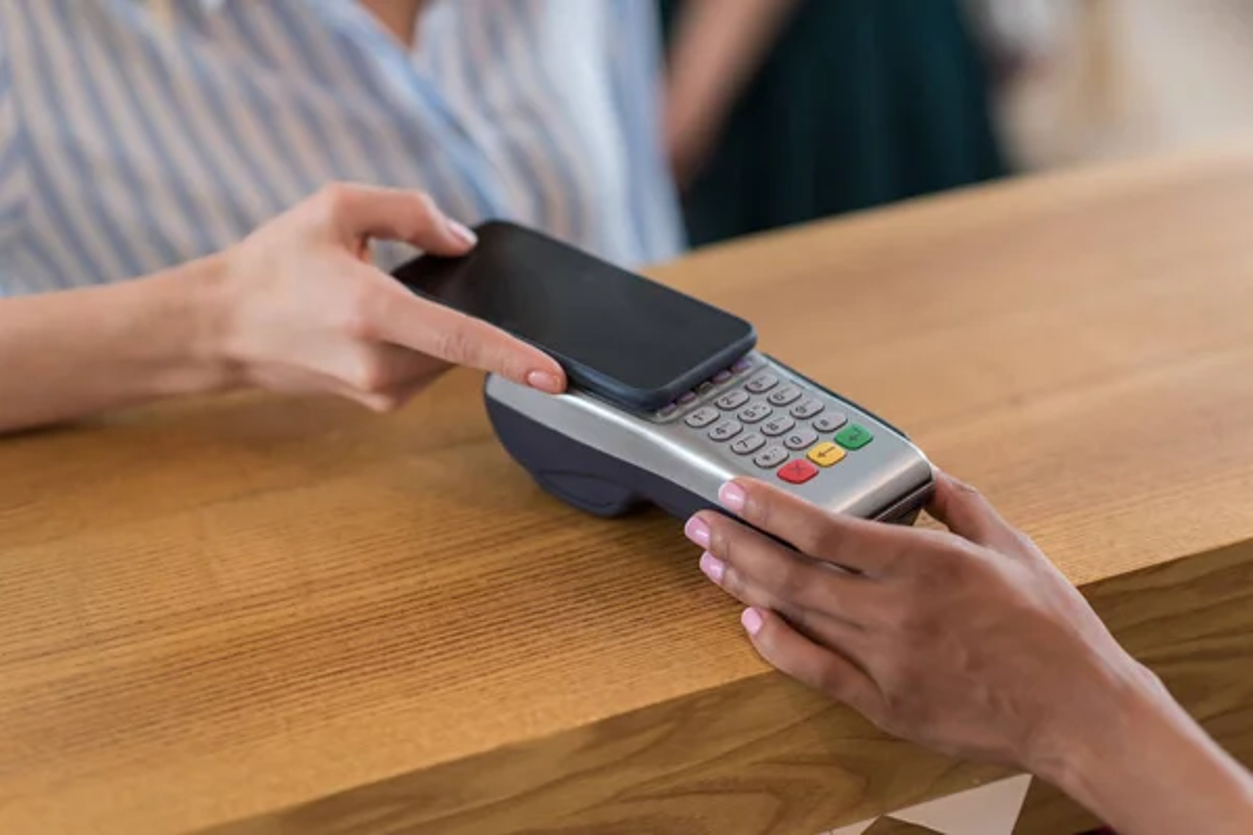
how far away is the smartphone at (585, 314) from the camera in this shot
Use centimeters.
84.9 cm.

